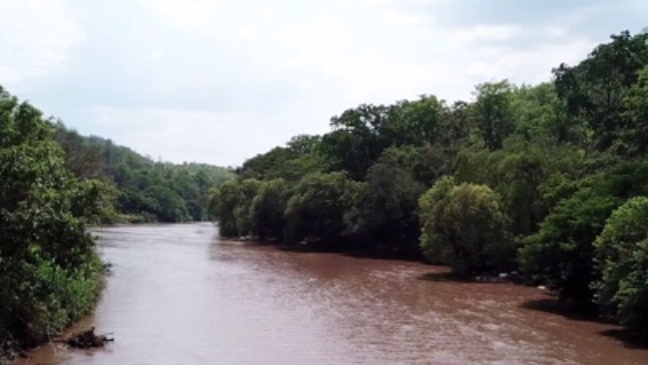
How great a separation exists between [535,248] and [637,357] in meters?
10.6

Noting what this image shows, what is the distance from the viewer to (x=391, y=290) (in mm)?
39765

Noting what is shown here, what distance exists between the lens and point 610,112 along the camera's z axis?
5789cm

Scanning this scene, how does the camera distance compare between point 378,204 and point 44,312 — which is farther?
point 378,204

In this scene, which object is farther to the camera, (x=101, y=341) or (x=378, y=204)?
(x=378, y=204)

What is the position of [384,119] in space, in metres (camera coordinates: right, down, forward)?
(6.26, -6.47, 79.85)

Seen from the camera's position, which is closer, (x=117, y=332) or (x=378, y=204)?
(x=117, y=332)

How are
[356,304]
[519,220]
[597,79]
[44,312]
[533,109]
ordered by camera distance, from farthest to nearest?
1. [533,109]
2. [597,79]
3. [519,220]
4. [356,304]
5. [44,312]

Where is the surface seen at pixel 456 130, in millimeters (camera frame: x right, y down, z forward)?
(12718, -4949, 74309)

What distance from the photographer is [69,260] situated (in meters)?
19.4

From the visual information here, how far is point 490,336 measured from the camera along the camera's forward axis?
2685 centimetres

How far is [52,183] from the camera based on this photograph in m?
19.7

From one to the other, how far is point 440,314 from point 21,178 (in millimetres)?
19085

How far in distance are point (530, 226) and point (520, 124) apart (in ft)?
89.5

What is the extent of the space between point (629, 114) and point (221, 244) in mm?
40514

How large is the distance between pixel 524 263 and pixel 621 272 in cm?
845

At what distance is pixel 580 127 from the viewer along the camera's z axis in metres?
61.1

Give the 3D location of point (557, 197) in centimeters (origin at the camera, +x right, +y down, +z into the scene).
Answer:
(1194, 79, 3953)

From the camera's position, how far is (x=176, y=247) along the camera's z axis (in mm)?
69699

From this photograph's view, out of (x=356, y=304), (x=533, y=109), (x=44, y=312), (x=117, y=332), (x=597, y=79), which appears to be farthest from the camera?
(x=533, y=109)

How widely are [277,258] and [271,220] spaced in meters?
18.9

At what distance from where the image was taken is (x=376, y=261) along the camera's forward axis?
187 feet

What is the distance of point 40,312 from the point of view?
2233 cm
